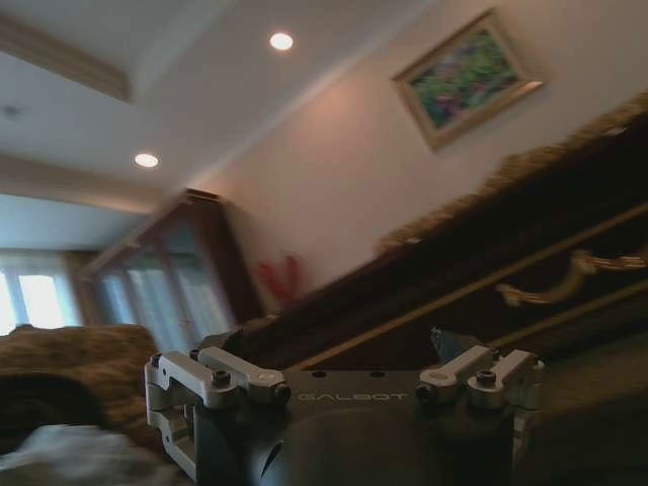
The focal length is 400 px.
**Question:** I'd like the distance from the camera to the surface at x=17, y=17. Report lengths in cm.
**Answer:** 210.4 centimeters, roughly.

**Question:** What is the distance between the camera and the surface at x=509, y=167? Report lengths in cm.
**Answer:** About 233.7 centimeters.

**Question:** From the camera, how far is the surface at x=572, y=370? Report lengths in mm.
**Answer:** Looks like 1407 millimeters.

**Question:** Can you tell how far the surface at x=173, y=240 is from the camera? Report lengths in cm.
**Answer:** Looks like 333.7 centimeters.

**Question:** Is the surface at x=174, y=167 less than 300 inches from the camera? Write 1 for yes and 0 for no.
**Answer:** 1

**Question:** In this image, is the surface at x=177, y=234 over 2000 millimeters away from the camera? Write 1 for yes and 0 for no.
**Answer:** 1

